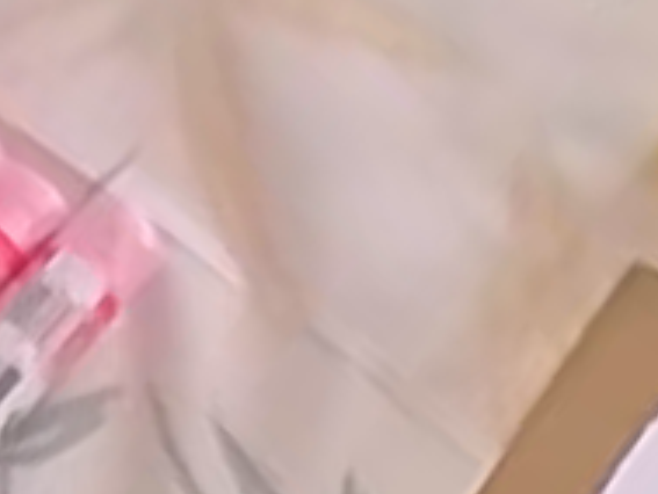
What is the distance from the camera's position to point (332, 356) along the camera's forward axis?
590 millimetres

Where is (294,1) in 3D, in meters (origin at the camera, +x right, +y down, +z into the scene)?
(-0.010, -0.073, 0.642)

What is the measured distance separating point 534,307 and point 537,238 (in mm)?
22

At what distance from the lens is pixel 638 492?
22.63 inches

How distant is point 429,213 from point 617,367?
69mm

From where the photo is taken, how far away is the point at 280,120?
2.041 feet

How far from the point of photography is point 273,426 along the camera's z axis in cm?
57.9

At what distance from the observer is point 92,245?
1.897 ft

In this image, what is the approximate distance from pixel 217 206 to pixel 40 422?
81 millimetres

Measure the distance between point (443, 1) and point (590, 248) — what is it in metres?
0.091

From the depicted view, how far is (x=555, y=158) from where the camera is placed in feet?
2.046

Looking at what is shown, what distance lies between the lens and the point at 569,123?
62.8cm

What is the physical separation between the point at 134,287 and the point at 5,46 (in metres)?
0.090

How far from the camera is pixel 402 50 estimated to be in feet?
2.092

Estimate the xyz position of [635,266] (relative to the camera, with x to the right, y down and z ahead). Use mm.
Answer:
(87, 5, 609)

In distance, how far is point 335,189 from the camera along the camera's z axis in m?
0.613

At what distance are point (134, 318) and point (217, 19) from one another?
0.101m

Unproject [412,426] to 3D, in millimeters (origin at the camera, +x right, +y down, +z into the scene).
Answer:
(23, 48, 582)
